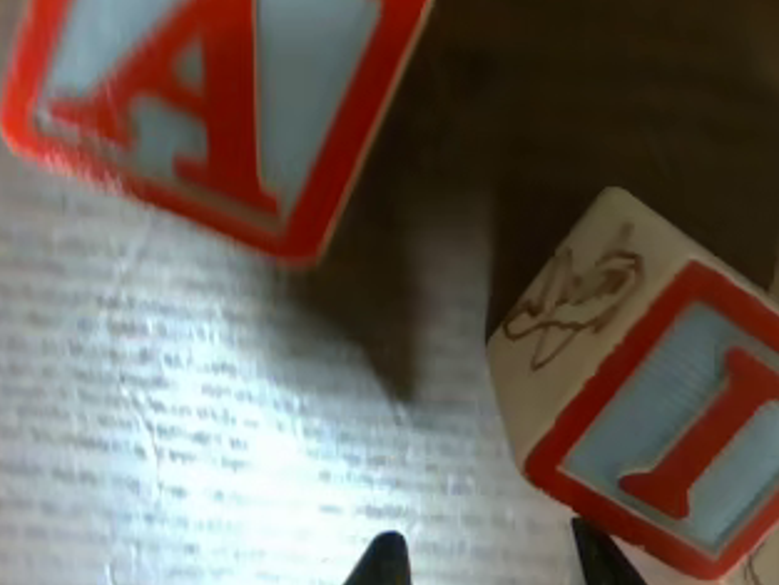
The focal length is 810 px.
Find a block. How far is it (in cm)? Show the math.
Position in the image: (683, 407)
Edges: (580, 512), (752, 287)
Size in the image = √((752 − 580)² + (512 − 287)²) = 283 px
Real size ≈ 3.0 cm
Distance = focal length × real size ÷ size in the image = 810 × 3.0 ÷ 283 = 8.6 cm
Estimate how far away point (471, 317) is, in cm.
10.9
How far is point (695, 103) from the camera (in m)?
0.10
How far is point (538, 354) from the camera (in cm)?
9.6
